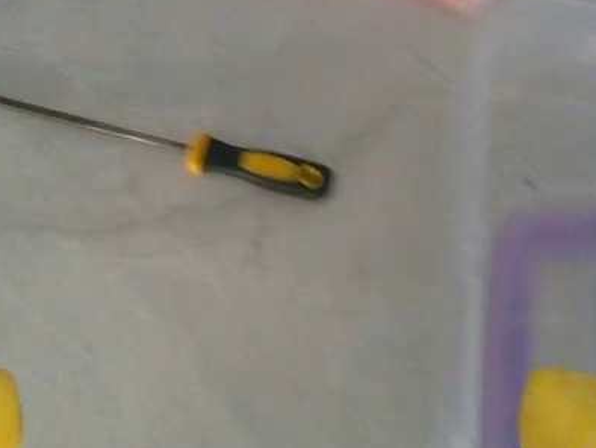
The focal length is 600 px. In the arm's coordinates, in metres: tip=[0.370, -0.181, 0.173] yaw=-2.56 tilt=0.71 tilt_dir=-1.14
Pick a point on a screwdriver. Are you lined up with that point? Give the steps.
Screwdriver: pixel (198, 150)
Spot straight below the gripper: (220, 360)
Offset right in the picture ≈ -0.009 m
Offset up in the picture ≈ 0.084 m
Picture right, in the arm's axes = (cos(yaw), sin(yaw)) = (cos(-2.56), sin(-2.56)) = (-0.836, -0.549)
Picture up, in the arm's axes = (-sin(yaw), cos(yaw)) = (0.549, -0.836)
Move = offset right × picture right + offset up × picture up = -0.009 × (-0.836, -0.549) + 0.084 × (0.549, -0.836) = (0.054, -0.065) m
Target = tip + move = (0.370, -0.181) + (0.054, -0.065) = (0.424, -0.246) m
Length of the move = √(0.054² + (-0.065)²) = 0.085 m
Lined up (within 0.02 m)? 0.085 ≥ 0.02, so no
